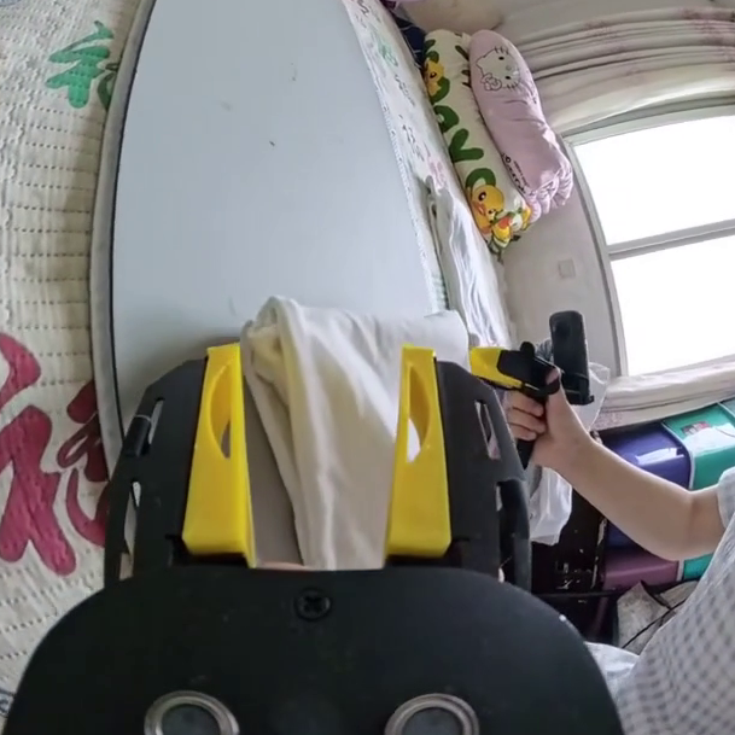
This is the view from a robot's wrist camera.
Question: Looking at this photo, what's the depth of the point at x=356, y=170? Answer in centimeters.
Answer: About 30.5 cm.

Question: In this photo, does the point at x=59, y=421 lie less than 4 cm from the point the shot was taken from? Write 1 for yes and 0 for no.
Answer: 0

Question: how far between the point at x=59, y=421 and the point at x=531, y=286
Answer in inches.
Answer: About 60.1 in.

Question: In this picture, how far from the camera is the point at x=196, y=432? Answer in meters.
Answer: About 0.079 m.

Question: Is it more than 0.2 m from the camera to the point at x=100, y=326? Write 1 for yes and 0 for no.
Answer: 0

